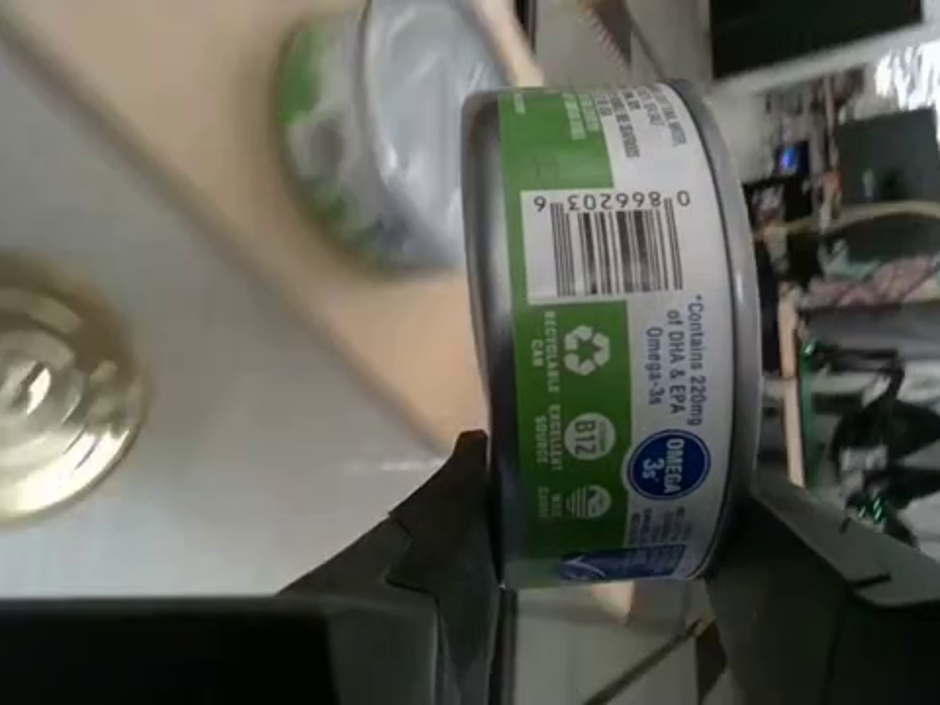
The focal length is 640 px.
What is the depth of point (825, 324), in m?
3.84
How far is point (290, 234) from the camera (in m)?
0.18
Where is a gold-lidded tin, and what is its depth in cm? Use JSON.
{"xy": [22, 365], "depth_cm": 24.2}
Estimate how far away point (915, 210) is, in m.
2.60
